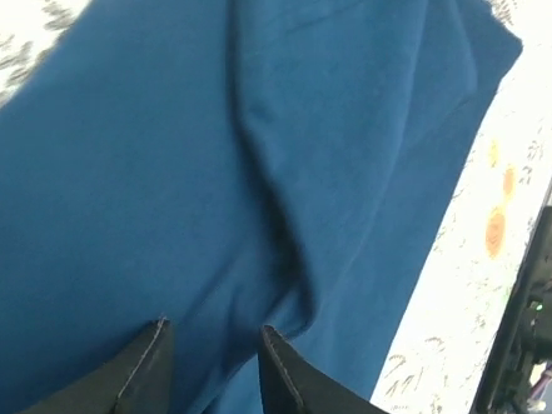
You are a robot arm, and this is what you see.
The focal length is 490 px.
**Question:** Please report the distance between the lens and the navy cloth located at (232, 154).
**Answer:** 6.1in

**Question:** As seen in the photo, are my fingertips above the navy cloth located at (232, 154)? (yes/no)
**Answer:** no

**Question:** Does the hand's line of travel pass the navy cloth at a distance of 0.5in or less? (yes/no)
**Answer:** no

